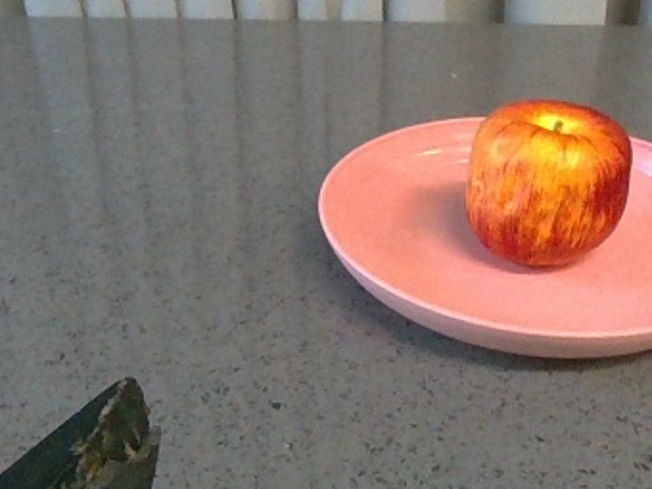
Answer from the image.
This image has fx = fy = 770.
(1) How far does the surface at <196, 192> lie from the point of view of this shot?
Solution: From the lens, the surface at <196, 192> is about 41 cm away.
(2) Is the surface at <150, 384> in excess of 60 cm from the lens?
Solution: no
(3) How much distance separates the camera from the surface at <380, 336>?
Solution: Measured from the camera, the surface at <380, 336> is 30 cm away.
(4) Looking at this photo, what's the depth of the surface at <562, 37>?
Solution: From the lens, the surface at <562, 37> is about 67 cm away.
